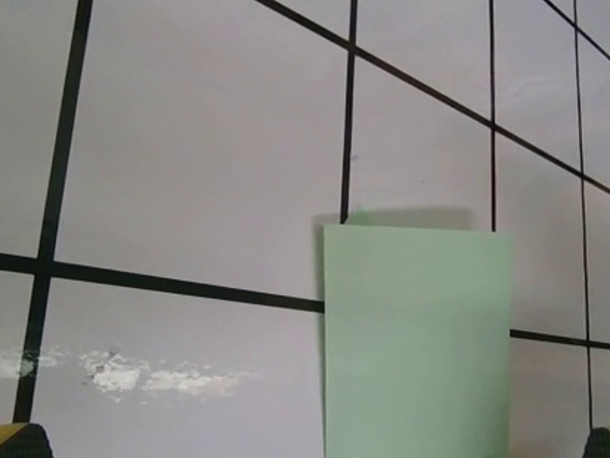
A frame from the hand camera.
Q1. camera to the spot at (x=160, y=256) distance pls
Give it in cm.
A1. 16.1 centimetres, roughly.

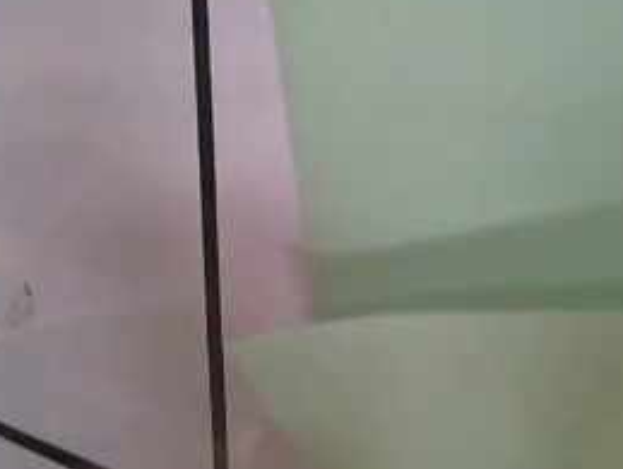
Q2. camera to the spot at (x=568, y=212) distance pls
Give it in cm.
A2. 10.7 centimetres, roughly.

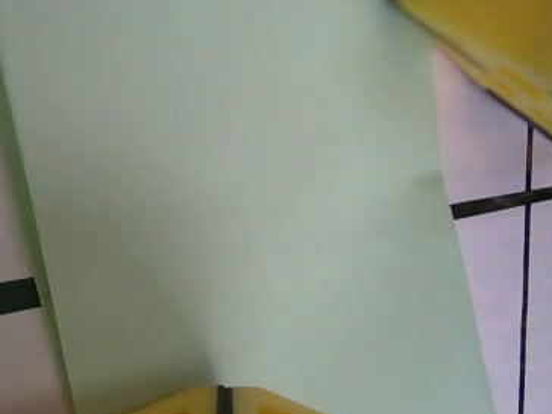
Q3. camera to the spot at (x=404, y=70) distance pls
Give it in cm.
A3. 12.8 centimetres, roughly.

